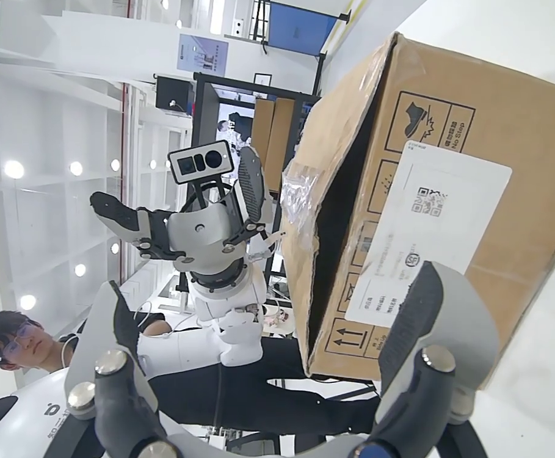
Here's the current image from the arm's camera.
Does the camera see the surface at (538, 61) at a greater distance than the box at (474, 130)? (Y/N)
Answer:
Y
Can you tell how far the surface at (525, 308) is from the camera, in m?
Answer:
0.225m
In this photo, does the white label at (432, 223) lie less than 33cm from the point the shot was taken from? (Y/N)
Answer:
Y
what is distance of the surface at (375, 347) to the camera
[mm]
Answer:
229mm
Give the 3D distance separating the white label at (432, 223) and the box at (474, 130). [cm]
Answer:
6.5cm
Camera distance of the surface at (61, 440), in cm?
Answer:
6.2cm
